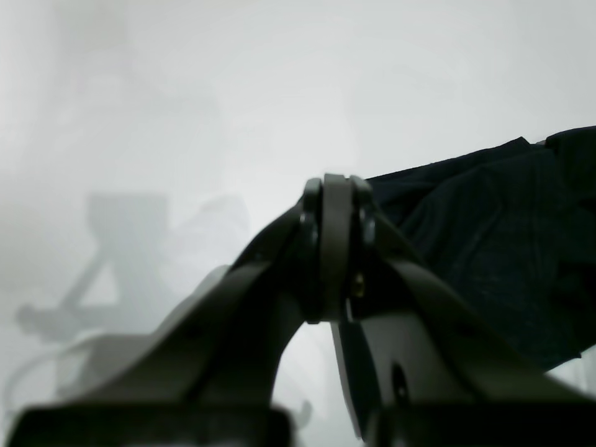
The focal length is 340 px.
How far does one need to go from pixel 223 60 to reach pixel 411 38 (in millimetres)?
192

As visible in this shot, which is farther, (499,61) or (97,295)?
(499,61)

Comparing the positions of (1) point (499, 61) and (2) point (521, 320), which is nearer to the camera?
(2) point (521, 320)

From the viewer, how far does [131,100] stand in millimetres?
260

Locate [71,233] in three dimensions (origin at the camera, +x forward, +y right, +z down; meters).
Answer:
(0.230, -0.144, 0.007)

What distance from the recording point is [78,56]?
0.261m

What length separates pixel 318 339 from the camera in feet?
0.795

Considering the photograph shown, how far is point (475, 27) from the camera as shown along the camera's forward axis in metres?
0.360

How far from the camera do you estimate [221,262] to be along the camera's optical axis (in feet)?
0.800

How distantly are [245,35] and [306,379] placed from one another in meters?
0.281

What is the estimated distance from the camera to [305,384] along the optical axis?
235 mm

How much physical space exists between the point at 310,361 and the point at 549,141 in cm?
33.2

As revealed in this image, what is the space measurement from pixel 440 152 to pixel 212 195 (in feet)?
0.684

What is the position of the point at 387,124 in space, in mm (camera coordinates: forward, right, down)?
(303, 82, -90)

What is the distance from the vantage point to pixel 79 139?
24.6 centimetres

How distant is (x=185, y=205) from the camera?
0.249 meters
